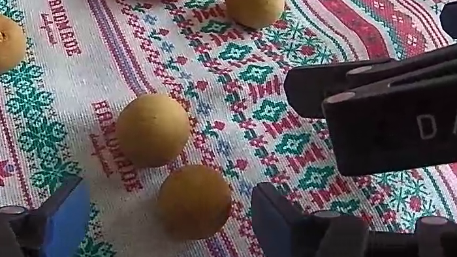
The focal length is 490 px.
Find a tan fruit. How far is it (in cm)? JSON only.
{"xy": [195, 199], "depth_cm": 15.3}
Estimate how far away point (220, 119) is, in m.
0.198
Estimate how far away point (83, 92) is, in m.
0.198
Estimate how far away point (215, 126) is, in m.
0.196
